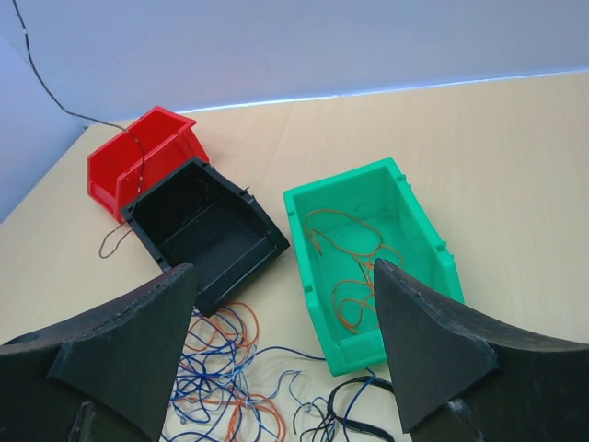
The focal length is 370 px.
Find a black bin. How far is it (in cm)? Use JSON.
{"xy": [195, 218], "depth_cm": 51.2}
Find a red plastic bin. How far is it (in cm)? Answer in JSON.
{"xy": [170, 143], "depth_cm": 52.1}
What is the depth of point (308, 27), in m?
0.546
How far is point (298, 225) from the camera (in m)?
0.349
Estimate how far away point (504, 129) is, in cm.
46.2
